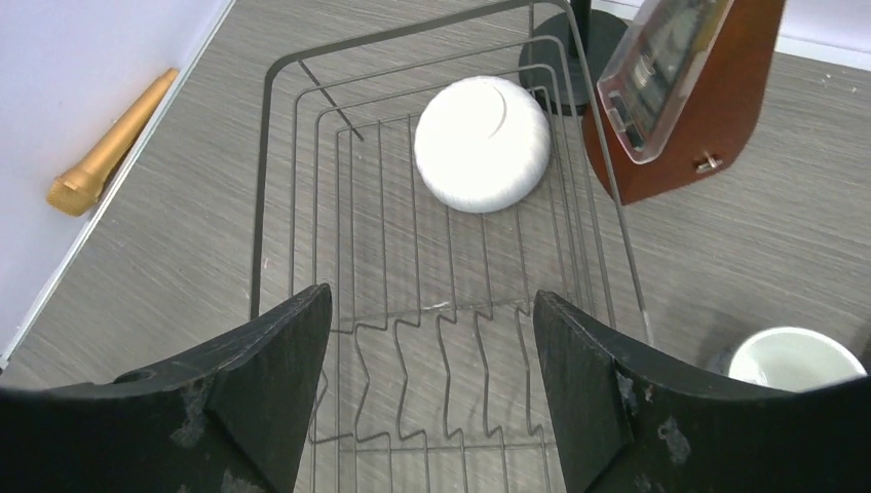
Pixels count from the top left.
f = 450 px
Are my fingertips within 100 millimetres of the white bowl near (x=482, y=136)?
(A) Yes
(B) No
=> (B) No
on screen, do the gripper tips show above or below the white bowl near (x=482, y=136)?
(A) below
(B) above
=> (A) below
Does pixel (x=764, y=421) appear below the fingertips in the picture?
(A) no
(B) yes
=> (B) yes
